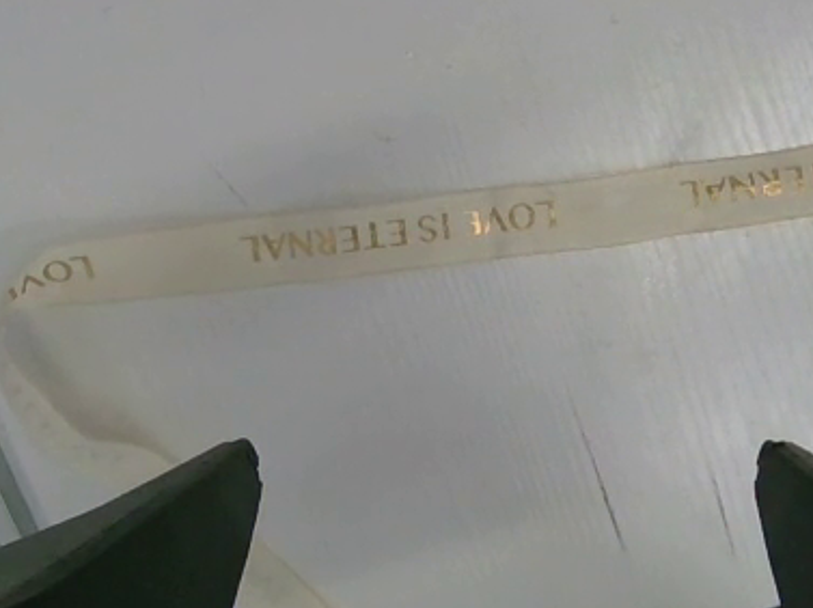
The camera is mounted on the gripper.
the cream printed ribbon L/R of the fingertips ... right
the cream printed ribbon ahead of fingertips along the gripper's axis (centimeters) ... 15.3
